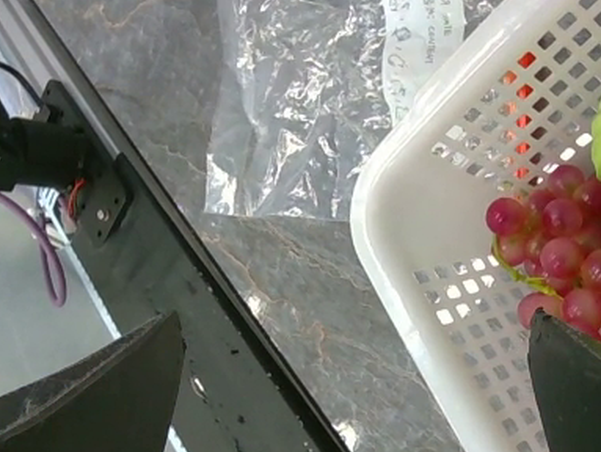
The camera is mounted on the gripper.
The spot at <309, 71> sits 0.44 m from the camera.
The distance from the spot at <309, 71> to the spot at <435, 377> is 0.27 m.
When the spot at <218, 259> and the spot at <339, 234> are compared by camera distance, the farther is the spot at <218, 259>.
The camera's distance to the spot at <229, 269> is greater than its distance to the spot at <564, 44> by 0.25 m.
Out of the spot at <314, 74> and the spot at <435, 377>, the one further from the camera is the spot at <314, 74>.
Straight-line distance, the spot at <229, 269> to the spot at <564, 44>: 0.31 m.
The vector from the spot at <218, 259> to the spot at <314, 74> has a length of 0.16 m.
